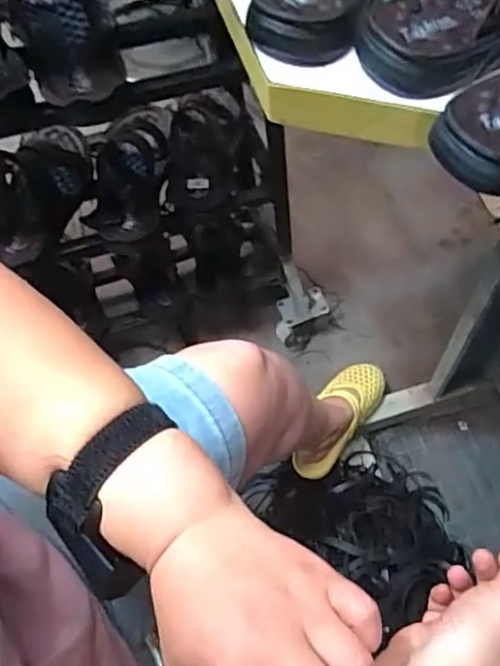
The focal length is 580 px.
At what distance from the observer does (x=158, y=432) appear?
0.313m

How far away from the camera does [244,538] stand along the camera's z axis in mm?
286

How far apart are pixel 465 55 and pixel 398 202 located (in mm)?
914

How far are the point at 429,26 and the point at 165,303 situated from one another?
2.342ft

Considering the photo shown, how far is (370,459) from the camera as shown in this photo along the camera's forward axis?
1.047 metres

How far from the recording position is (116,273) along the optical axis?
115.3 cm

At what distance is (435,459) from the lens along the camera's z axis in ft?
3.473

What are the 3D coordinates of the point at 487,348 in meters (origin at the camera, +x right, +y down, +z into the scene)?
(0.438, 0.033, 1.007)

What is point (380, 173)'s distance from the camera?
1.332 metres

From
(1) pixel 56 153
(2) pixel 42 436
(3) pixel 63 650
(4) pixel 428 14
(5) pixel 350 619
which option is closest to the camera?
(5) pixel 350 619

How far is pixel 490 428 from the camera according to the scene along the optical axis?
106.8 cm

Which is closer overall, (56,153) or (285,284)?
(56,153)

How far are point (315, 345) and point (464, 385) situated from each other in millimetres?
310

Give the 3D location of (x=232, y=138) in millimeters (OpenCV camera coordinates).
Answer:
(-18, -305, 1004)

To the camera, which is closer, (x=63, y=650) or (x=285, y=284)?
(x=63, y=650)

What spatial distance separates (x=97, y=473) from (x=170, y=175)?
0.771 metres

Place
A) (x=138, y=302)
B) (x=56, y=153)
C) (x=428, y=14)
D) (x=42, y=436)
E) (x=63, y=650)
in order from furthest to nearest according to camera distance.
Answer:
(x=138, y=302), (x=56, y=153), (x=428, y=14), (x=63, y=650), (x=42, y=436)

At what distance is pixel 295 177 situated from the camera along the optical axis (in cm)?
140.9

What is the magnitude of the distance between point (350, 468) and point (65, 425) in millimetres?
812

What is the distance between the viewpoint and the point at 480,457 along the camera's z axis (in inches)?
41.43

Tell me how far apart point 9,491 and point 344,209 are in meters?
1.106

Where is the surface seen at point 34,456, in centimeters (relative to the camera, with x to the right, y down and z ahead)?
(-10.8, 6.6, 30.9)
